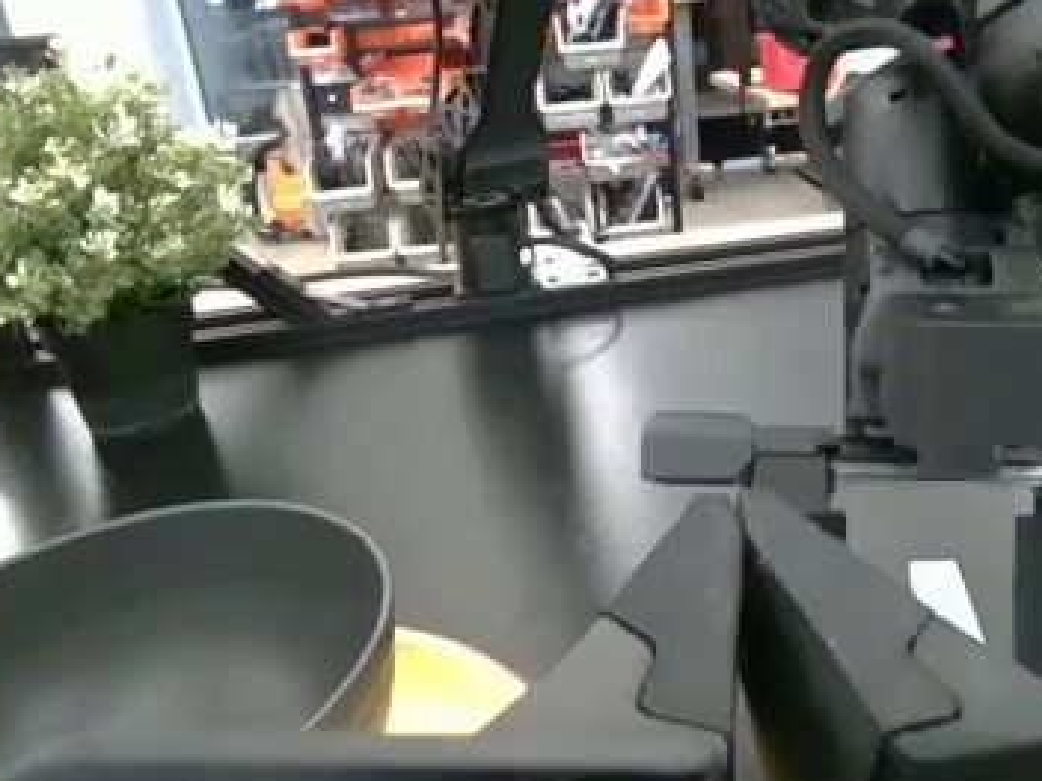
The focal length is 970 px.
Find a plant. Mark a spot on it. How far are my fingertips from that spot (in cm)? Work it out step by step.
Where the fingertips would meet: at (729, 529), depth ≈ 10.9 cm
Plant: at (81, 224), depth ≈ 48.2 cm
Forward = object depth - fingertip depth = 48.2 - 10.9 = 37.3 cm
Right of the fingertips ≈ -29.0 cm
Down from the fingertips ≈ -9.0 cm
Total distance = √(forward² + right² + down²) = √(37.3² + (-29.0)² + (-9.0)²) = 48.1 cm
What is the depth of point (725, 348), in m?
0.603
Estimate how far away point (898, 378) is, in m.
0.256
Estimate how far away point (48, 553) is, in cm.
28.9
